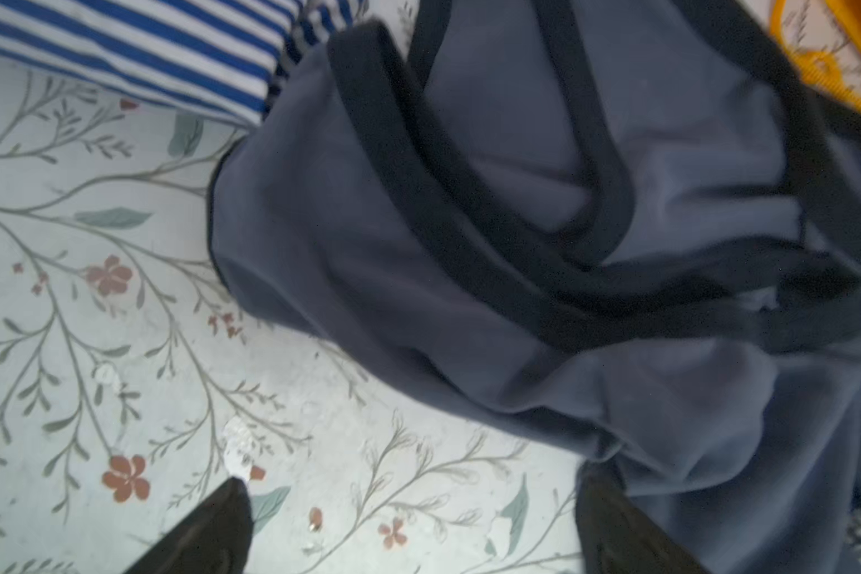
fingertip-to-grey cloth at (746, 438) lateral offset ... 13.0 cm right.
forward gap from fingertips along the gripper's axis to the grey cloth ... 4.4 cm.
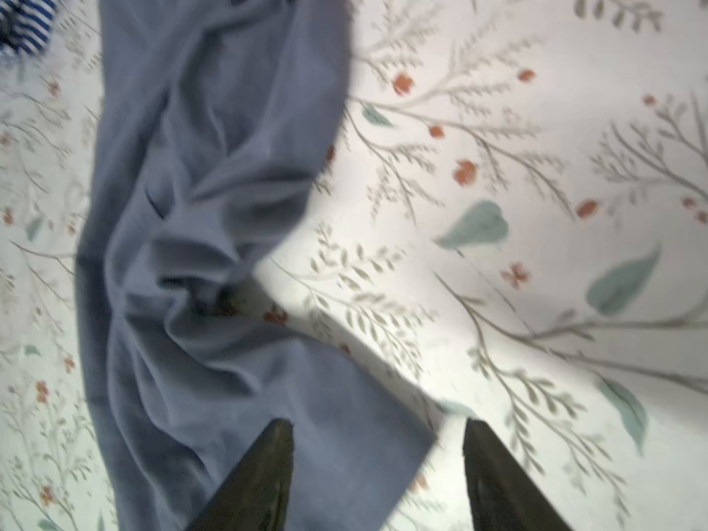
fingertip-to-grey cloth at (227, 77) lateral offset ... 8.6 cm left.
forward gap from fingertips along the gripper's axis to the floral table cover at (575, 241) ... 6.4 cm.
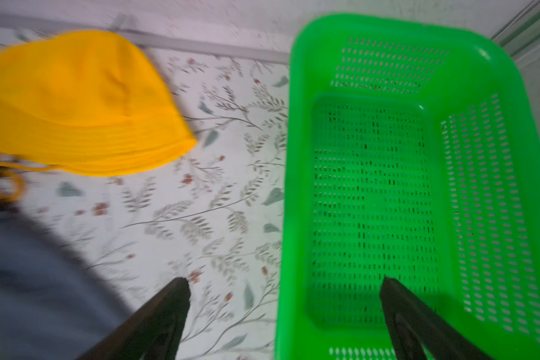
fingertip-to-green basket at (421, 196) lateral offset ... 19.7 cm right.
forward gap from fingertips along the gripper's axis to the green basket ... 18.1 cm.
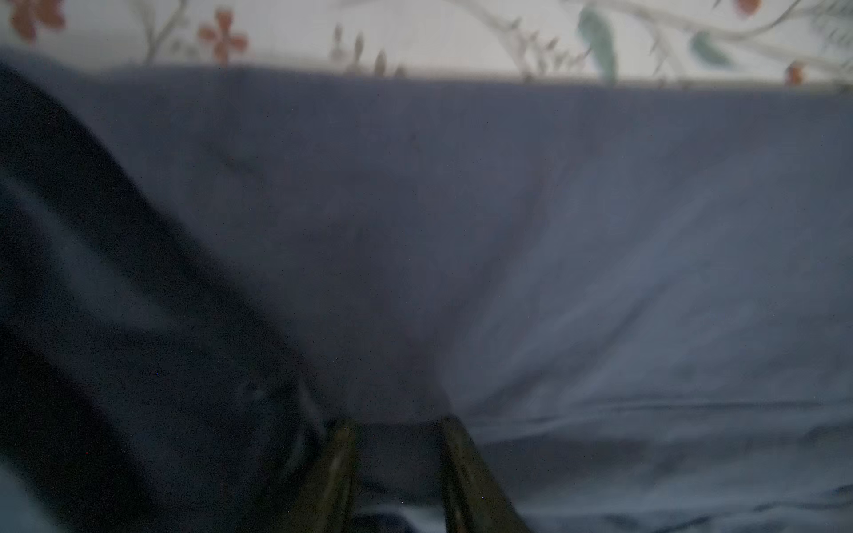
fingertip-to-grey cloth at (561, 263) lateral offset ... 5.3 cm right.
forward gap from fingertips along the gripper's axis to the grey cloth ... 2.5 cm.
